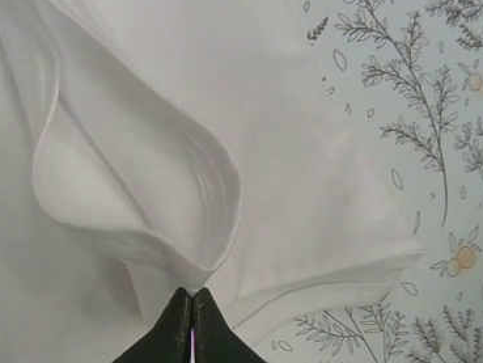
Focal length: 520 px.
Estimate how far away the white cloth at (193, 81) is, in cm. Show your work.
Actual size ≈ 13.6 cm
Endpoints: (34, 166), (298, 26)
Size in the image = √((298 − 34)² + (166 − 26)²) = 299 px
Depth = focal length × actual size / size in the image = 520 × 13.6 / 299 = 23.7 cm
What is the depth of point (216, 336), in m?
0.104
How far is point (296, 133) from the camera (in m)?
0.244
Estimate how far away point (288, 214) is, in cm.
24.4
